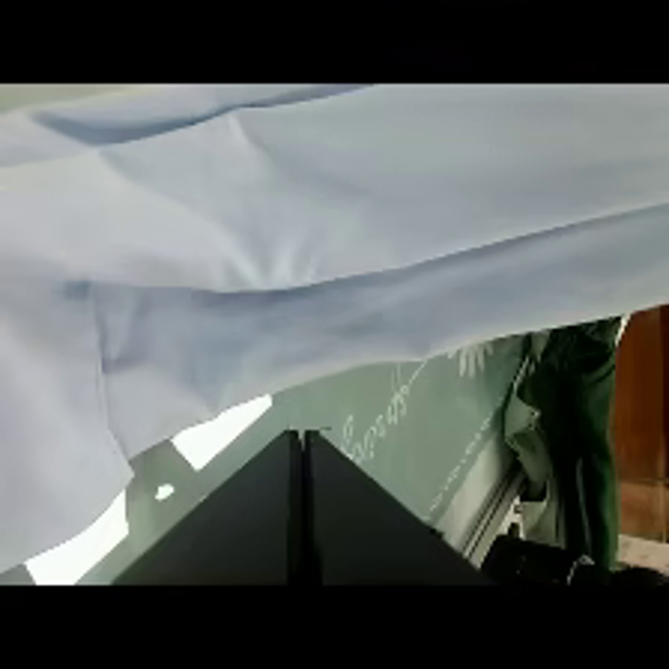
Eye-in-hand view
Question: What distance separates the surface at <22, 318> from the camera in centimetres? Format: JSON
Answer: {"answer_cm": 26.4}

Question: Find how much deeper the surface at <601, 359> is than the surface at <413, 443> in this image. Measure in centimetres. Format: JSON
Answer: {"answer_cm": 10.6}

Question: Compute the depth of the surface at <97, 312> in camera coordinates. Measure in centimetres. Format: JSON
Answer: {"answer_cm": 29.1}

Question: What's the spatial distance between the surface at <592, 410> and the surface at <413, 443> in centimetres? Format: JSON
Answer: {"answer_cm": 20.6}

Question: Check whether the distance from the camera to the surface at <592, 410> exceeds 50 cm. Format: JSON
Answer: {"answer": true}

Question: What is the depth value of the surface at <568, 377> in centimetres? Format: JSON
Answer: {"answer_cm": 64.0}

